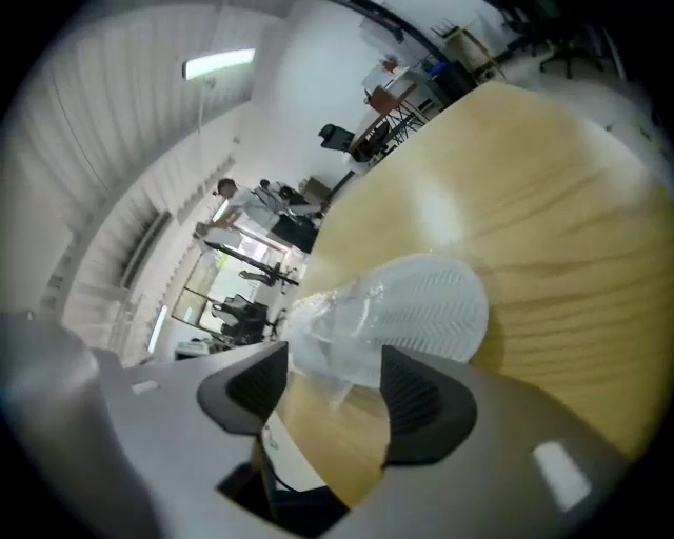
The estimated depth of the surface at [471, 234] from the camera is 0.119 meters.
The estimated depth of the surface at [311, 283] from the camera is 0.389 meters.
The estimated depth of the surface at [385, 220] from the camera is 0.244 meters.
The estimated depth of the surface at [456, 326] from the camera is 0.101 meters.
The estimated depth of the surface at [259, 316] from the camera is 2.375 meters.
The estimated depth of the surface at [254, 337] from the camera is 1.905 meters.
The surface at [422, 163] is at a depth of 0.219 meters.
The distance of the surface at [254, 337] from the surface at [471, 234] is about 2.375 meters.
